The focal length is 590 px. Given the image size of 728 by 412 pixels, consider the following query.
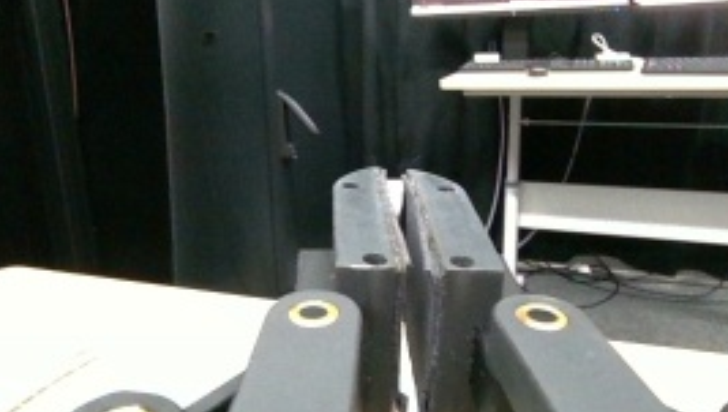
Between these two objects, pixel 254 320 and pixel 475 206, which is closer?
pixel 254 320

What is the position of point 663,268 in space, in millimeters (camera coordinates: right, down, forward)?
(976, 202, 1973)

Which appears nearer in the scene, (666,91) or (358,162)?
(666,91)

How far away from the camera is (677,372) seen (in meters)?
0.449

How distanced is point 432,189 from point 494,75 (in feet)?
4.715

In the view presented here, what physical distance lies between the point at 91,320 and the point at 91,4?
1.099 m

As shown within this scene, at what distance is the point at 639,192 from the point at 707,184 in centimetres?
25.2

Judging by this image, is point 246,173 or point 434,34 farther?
point 434,34

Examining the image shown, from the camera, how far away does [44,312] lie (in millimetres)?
581

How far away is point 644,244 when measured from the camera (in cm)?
198.0

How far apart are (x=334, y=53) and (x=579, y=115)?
2.652 ft

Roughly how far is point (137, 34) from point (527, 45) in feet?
3.613

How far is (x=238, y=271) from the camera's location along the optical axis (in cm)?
172.3

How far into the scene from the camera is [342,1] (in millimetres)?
2023

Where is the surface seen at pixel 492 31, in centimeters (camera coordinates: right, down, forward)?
(40.2, -55.1, 186.0)

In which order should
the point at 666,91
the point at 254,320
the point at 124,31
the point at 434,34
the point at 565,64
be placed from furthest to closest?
the point at 434,34 > the point at 565,64 > the point at 124,31 > the point at 666,91 > the point at 254,320

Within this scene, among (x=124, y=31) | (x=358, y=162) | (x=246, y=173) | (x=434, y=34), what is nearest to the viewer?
(x=124, y=31)

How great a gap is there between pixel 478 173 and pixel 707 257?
75.6 centimetres

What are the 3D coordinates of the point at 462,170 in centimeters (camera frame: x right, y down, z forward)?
(33.5, -12.4, 205.2)

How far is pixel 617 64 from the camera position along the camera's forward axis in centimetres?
146.7

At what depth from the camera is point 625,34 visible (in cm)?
174.8

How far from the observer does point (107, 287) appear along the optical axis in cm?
62.9

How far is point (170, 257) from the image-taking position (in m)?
1.551
